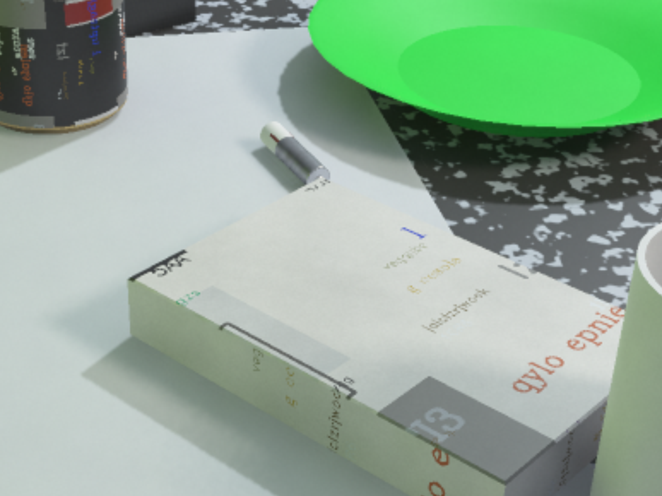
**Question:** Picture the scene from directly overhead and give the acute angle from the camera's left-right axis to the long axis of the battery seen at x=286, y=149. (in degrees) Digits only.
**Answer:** 63

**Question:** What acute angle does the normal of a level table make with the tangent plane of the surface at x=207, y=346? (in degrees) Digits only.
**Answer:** 0

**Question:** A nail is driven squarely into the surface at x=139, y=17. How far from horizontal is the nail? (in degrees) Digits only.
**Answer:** 0

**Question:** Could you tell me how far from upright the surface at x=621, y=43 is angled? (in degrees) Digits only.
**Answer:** 68

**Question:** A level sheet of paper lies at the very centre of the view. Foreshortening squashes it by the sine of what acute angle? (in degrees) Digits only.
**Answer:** 31

